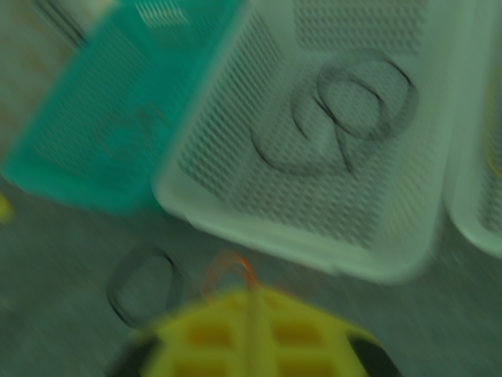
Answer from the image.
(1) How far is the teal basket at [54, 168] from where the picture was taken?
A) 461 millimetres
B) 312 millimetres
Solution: A) 461 millimetres
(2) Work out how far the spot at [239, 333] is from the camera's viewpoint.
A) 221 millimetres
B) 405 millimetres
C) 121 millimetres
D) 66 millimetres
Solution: D) 66 millimetres
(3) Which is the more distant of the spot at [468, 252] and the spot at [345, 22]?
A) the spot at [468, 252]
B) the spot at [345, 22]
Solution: B) the spot at [345, 22]
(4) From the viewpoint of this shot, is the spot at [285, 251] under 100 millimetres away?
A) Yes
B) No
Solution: B) No
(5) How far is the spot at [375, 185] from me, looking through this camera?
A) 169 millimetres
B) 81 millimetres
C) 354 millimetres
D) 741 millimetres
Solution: C) 354 millimetres
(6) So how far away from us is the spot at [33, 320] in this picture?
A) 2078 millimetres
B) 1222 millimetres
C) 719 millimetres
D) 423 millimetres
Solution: D) 423 millimetres
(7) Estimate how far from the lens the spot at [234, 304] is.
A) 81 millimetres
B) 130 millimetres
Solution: A) 81 millimetres
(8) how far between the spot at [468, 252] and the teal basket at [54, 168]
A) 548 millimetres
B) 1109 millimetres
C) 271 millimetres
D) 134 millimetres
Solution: A) 548 millimetres
